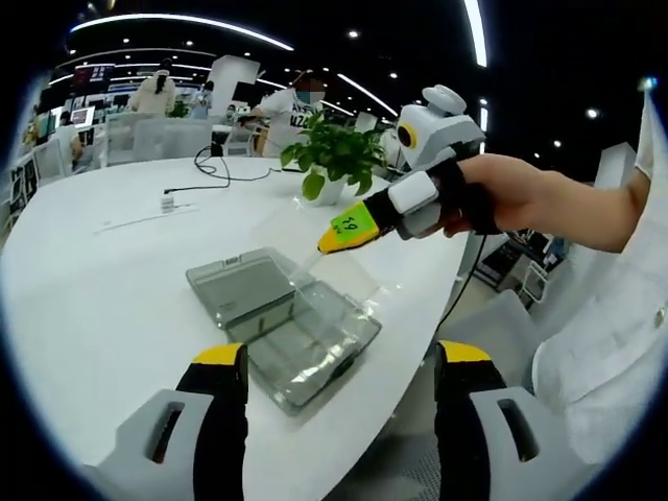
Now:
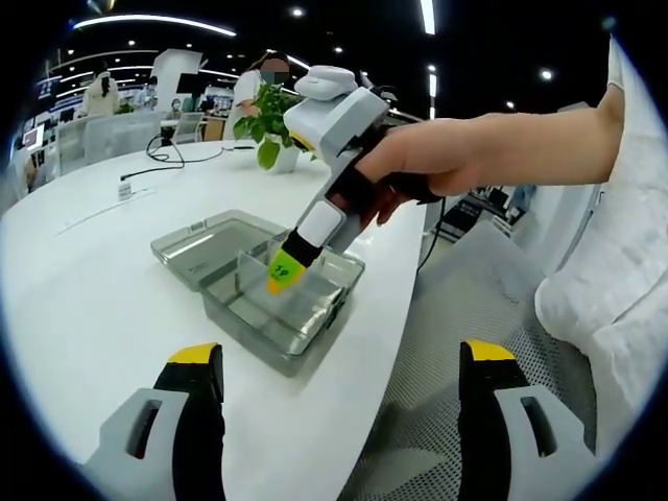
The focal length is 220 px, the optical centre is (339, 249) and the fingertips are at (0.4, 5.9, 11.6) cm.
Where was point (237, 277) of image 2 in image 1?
[262, 321]
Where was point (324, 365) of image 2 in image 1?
[325, 411]
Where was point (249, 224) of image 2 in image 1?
[282, 268]
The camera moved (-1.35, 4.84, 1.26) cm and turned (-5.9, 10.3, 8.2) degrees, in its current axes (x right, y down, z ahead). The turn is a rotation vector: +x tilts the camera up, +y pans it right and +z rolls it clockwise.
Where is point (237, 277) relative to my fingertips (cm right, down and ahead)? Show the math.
Match in image 1: (262, 321)
Lens distortion: too large to triangulate
Estimated depth ≈ 22.5 cm
Right of the camera ≈ -11.3 cm
Down from the camera ≈ 3.1 cm
From the fingertips = (right, down, depth) − fingertips = (-11.3, 3.1, 22.5) − (0.4, 5.9, 11.6) = (-11.7, -2.8, 10.9) cm
If I closed now, would that point be between the fingertips? no
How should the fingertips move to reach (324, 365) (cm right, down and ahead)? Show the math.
Match in image 1: (325, 411)
Lens distortion: too large to triangulate
Estimated depth ≈ 19.2 cm
Right of the camera ≈ -1.5 cm
Down from the camera ≈ 11.3 cm
From the fingertips = (right, down, depth) − fingertips = (-1.5, 11.3, 19.2) − (0.4, 5.9, 11.6) = (-1.9, 5.4, 7.6) cm
If I closed now, would that point be between the fingertips? no
